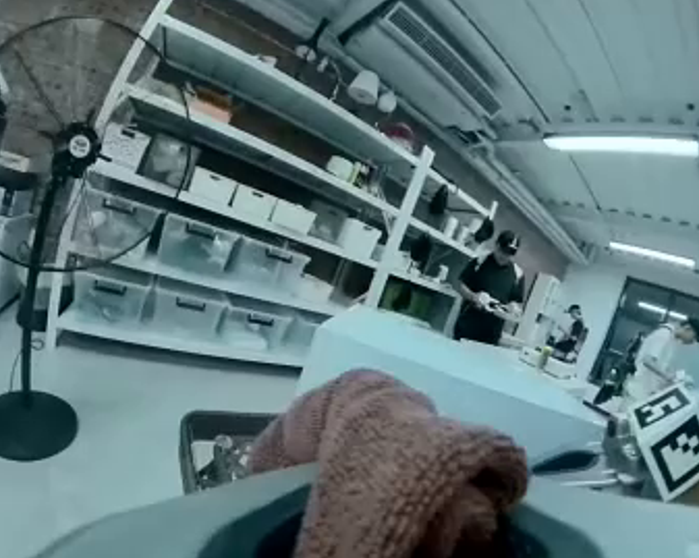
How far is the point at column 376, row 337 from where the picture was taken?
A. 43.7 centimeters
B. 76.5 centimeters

A.

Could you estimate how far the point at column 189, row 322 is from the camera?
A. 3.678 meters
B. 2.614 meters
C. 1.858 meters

C.

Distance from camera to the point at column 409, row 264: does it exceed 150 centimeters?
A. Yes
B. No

A.

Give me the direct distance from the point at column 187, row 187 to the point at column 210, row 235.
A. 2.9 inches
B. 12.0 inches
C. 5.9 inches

B.

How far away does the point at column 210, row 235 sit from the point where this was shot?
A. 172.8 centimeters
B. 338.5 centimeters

A.

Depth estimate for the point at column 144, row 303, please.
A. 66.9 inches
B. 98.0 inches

A.

